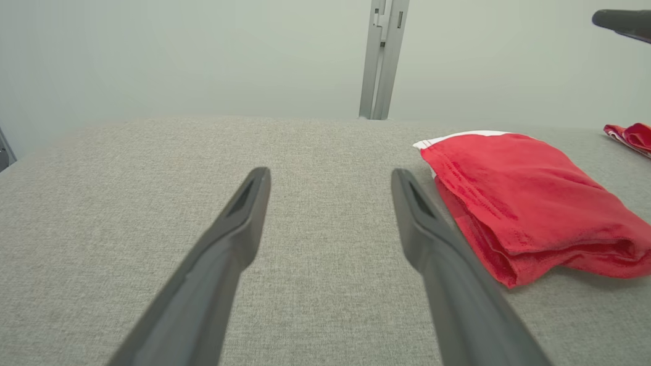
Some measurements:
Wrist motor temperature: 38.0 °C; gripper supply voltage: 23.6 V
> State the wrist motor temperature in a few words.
38.0 °C
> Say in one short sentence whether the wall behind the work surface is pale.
Yes, the wall behind it is pale.
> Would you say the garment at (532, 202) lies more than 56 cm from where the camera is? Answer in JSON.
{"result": false}
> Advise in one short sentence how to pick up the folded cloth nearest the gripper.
Pinch a folded edge gently and lift slowly so it doesn't unfold.
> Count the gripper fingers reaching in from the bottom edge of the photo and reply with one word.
Two
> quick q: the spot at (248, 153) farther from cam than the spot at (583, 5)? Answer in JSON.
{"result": false}
